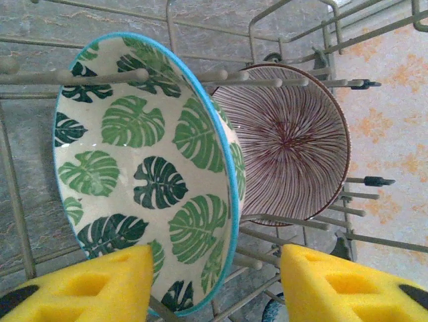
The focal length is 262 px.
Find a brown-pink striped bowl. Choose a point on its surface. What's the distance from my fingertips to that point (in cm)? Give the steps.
Where the fingertips would meet: pixel (217, 257), depth ≈ 9.3 cm
Brown-pink striped bowl: pixel (290, 140), depth ≈ 21.3 cm
Ahead = object depth − fingertip depth = 21.3 − 9.3 = 12.0 cm
Right of the fingertips ≈ 6.0 cm
Down from the fingertips ≈ -5.0 cm
Straight-line distance = √(ahead² + right² + down²) = √(12.0² + 6.0² + (-5.0)²) = 14.3 cm
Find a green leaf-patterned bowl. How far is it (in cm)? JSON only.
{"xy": [150, 168], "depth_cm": 16.2}
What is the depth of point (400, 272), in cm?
43.4
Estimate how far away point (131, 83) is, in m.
0.135
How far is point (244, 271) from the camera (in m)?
0.273
